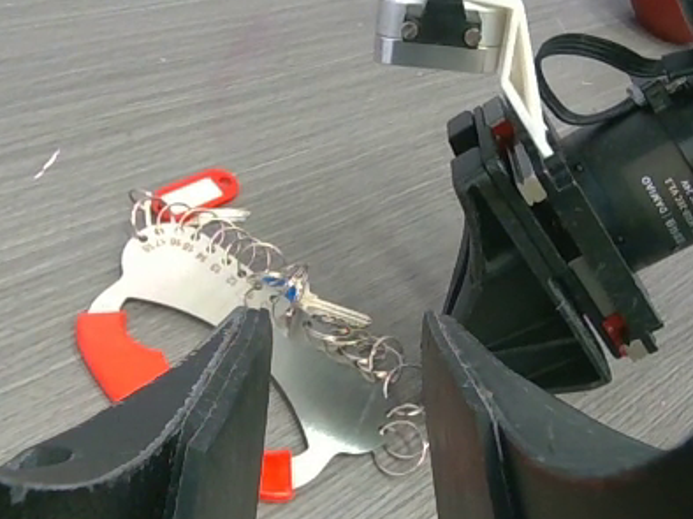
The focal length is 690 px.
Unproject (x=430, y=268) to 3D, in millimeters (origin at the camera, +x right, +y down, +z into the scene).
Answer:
(44, 5, 366)

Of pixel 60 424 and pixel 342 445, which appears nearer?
pixel 60 424

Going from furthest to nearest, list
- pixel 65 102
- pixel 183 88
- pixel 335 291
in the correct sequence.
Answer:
pixel 183 88 → pixel 65 102 → pixel 335 291

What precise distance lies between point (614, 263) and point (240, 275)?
0.179 meters

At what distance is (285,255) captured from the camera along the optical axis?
1.146 ft

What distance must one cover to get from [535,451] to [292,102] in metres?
0.376

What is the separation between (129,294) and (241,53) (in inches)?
7.94

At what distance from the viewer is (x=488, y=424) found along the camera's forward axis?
0.084 metres

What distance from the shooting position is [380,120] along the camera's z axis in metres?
0.435

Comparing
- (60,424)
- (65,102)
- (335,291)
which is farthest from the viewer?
(65,102)

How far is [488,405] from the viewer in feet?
0.299

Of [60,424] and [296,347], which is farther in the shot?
[296,347]

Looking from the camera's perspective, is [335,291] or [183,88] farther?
[183,88]

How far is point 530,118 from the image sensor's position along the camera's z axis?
22.3 cm

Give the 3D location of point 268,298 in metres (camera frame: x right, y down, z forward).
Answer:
(-0.037, 0.018, 0.331)

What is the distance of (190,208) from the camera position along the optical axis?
0.353m

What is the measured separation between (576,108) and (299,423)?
0.328 meters

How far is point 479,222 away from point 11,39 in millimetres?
317

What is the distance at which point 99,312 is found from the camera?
11.98 inches

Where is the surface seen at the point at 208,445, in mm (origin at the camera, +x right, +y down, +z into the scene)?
(-17, 23, 86)

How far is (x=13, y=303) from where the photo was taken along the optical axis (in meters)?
0.299

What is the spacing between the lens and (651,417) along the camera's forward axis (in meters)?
0.338

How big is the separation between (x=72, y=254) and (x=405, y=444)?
0.174 meters
